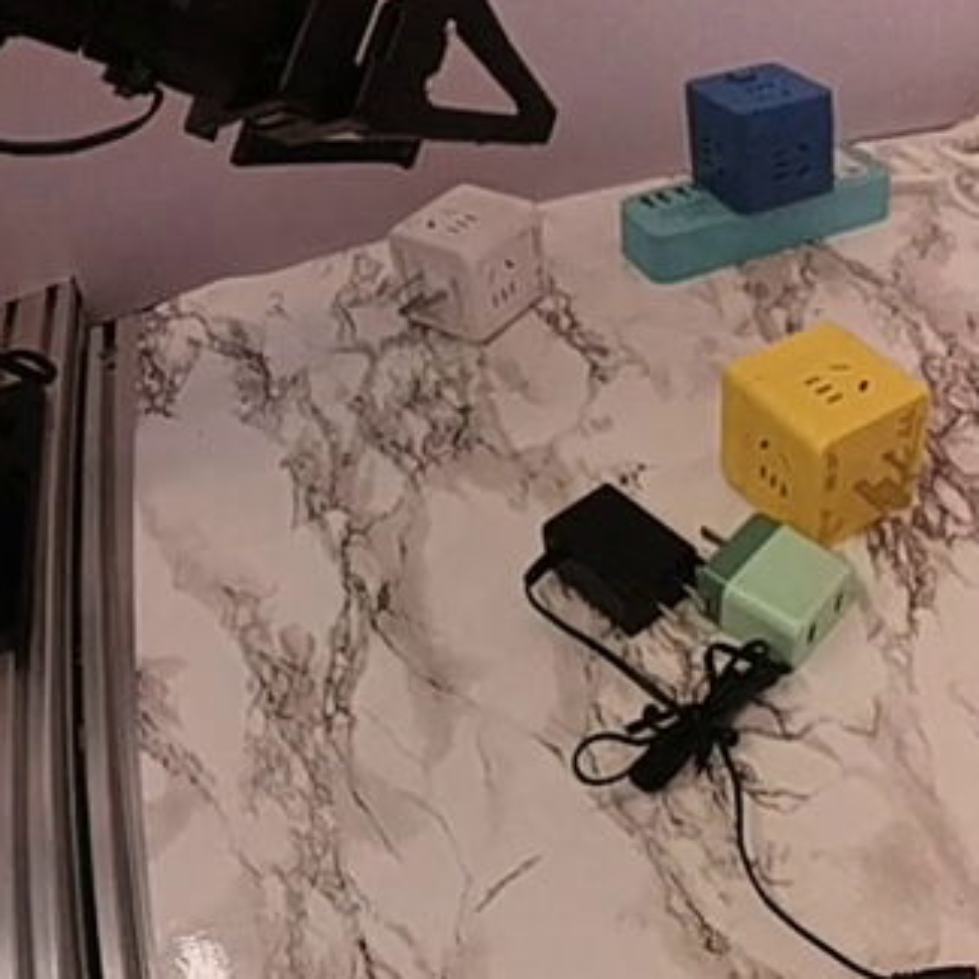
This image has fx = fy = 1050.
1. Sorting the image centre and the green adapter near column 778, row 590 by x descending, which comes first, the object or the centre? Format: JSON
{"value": "the object"}
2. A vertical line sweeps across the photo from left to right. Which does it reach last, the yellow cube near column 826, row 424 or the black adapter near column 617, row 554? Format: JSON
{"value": "the yellow cube"}
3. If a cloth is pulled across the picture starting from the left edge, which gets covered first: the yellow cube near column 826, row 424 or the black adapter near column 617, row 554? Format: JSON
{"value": "the black adapter"}
